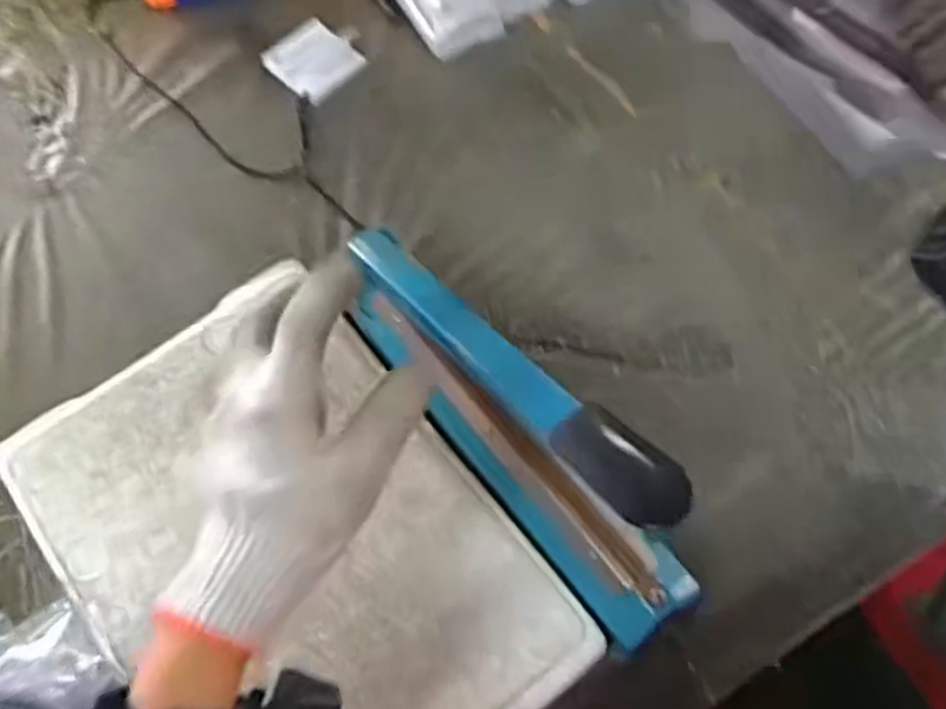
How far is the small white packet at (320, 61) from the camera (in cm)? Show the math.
Edge pixels: (286, 87), (347, 37)
Physical size ≈ 8.3 cm
Apparent size = √((347 − 286)² + (87 − 37)²) = 79 px
Focal length ≈ 870 px
Distance = focal length × physical size / apparent size = 870 × 8.3 / 79 = 91.4 cm
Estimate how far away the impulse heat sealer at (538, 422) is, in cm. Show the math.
Edge pixels: (380, 231), (681, 610)
Physical size ≈ 33.7 cm
Apparent size = √((681 − 380)² + (610 − 231)²) = 484 px
Distance = focal length × physical size / apparent size = 870 × 33.7 / 484 = 60.6 cm
